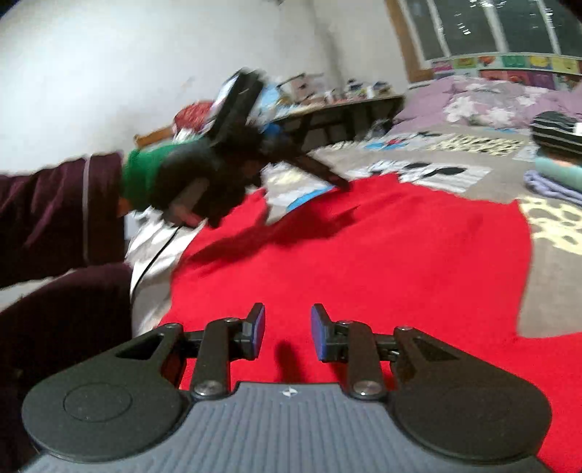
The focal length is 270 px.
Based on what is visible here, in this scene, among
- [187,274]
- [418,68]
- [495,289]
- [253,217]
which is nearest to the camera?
[495,289]

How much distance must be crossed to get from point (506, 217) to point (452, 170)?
0.766 ft

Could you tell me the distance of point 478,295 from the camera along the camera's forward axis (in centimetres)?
16.1

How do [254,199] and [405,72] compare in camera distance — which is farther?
[405,72]

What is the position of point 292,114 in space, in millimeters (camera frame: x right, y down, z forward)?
(27, -721, 1362)

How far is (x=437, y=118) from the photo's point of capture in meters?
1.15

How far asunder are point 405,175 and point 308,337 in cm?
38.3

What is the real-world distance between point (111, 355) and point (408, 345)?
0.291 feet

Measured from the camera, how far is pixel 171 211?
0.874 feet

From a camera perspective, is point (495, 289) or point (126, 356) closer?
point (126, 356)

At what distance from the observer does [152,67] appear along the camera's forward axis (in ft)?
4.49

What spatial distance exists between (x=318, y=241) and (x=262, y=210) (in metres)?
0.16

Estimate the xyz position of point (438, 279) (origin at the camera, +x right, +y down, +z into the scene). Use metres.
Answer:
(0.120, 0.026, 0.192)

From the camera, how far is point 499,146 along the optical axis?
53.1 centimetres

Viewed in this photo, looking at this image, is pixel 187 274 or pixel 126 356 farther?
pixel 187 274

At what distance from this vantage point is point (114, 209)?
24.9cm

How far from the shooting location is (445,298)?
6.76 inches

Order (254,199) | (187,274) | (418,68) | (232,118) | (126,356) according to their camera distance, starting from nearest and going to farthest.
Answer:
(126,356) → (232,118) → (187,274) → (254,199) → (418,68)

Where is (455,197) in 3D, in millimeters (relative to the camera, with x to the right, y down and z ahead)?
(225, -67, 311)

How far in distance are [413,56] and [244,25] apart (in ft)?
4.18

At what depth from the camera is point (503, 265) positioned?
175 mm

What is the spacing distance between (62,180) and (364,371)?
1.045 ft

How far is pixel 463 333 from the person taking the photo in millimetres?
140
